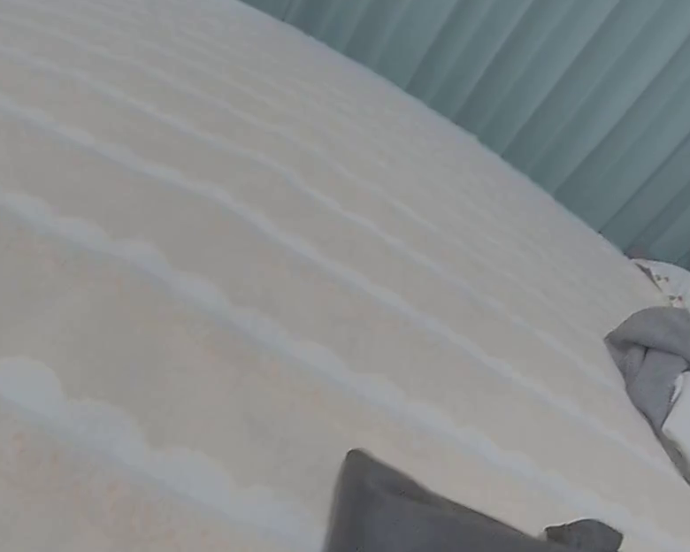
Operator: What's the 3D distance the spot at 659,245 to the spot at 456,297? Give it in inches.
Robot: I get 62.0 in.
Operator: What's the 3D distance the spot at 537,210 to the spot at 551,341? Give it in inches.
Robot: I get 21.2 in.
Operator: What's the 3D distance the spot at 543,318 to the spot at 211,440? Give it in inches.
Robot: I get 12.9 in.
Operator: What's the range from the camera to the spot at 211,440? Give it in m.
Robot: The camera is 0.132 m from the spot at 211,440.
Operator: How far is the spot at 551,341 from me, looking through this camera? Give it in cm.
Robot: Roughly 35.3 cm from the viewpoint.
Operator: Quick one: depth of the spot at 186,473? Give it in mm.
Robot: Looks like 119 mm.
